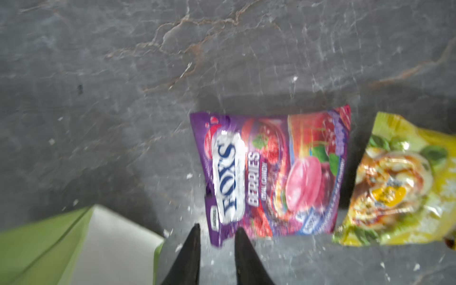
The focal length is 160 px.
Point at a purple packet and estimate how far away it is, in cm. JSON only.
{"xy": [271, 173], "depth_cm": 15.3}
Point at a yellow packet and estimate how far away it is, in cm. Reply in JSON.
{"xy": [399, 182], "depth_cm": 14.0}
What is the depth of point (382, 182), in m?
0.15
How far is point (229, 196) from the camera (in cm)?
16.7
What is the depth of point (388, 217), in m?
0.15
